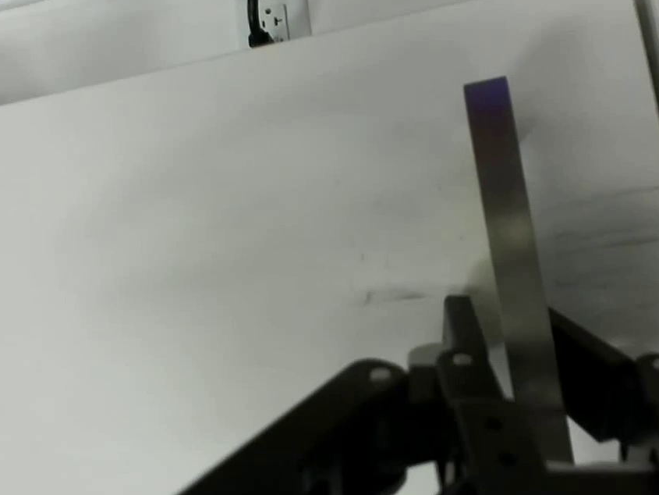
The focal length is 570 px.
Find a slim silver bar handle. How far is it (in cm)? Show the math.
Location: (504, 179)
Opposite edges: (494, 276), (539, 268)
Span in the image = sqrt((539 - 494)^2 + (276 - 268)^2) = 46 px
Actual span ≈ 1.2 cm
Distance from the camera = focal length * actual span / span in the image = 570 * 1.2 / 46 = 14.9 cm
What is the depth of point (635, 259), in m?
0.182
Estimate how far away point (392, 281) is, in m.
0.190
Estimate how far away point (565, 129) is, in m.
0.189
